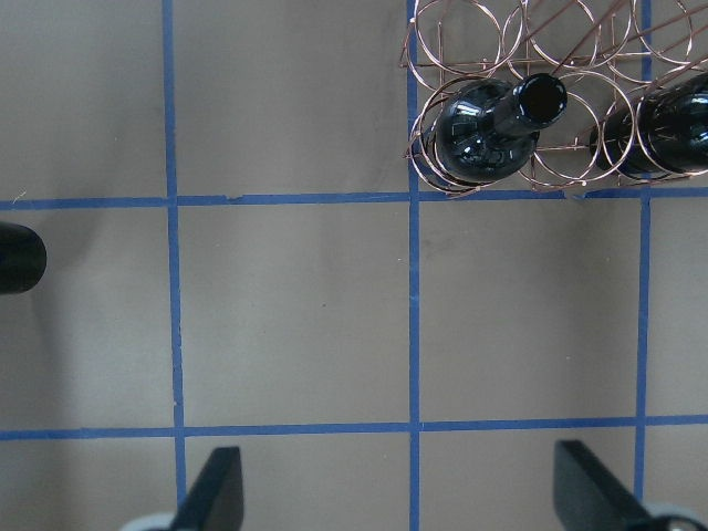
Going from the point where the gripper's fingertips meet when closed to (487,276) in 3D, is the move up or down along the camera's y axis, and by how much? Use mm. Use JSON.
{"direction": "up", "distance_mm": 45}

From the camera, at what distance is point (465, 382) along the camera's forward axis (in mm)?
535

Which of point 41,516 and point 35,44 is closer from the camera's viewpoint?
point 35,44

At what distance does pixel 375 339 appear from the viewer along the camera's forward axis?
0.531 meters

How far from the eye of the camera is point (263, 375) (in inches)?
20.93

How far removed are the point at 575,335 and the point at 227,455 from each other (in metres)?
0.475

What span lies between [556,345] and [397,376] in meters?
0.169

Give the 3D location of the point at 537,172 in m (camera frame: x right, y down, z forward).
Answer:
(0.180, -0.092, 0.521)

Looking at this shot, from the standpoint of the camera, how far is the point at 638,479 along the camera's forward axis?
54.5 centimetres

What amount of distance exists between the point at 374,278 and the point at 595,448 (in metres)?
0.298

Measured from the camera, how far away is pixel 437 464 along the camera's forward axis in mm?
540

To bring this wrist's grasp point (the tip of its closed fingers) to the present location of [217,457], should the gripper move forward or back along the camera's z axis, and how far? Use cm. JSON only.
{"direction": "back", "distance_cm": 2.5}

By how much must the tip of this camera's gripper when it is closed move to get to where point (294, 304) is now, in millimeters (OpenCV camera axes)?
(-79, -16, 368)

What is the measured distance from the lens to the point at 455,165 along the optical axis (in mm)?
365

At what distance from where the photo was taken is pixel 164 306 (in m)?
0.525

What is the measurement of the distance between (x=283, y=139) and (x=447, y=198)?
0.176 m

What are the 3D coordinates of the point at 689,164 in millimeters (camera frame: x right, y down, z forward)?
(247, -73, 382)

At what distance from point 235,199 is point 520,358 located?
13.29 inches

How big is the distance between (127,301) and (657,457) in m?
0.581

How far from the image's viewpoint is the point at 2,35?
50.5 centimetres

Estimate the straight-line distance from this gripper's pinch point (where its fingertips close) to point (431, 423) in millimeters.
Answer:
398

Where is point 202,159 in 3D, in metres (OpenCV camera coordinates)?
(-0.159, -0.103, 0.516)

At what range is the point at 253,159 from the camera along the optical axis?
0.517 metres
